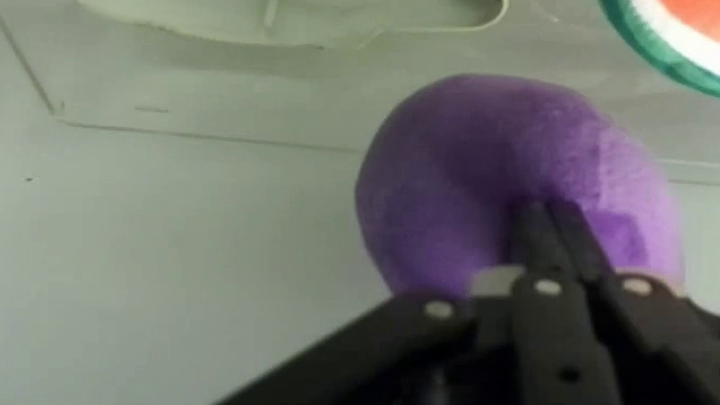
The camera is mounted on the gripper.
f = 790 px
distance from camera to the spot at pixel (104,59) = 294 mm
the spot at pixel (669,100) z distance from camera = 312 mm
camera range to the spot at pixel (351,284) = 276 mm
the spot at pixel (79,150) z distance from camera = 306 mm
the spot at pixel (626,97)/the spot at pixel (684,353) farther from lens = the spot at pixel (626,97)
the spot at pixel (301,240) range from camera = 284 mm
real distance the spot at pixel (669,100) to the spot at pixel (79,150) = 233 mm
est. distance the spot at pixel (684,353) to the spot at pixel (351,284) = 180 mm
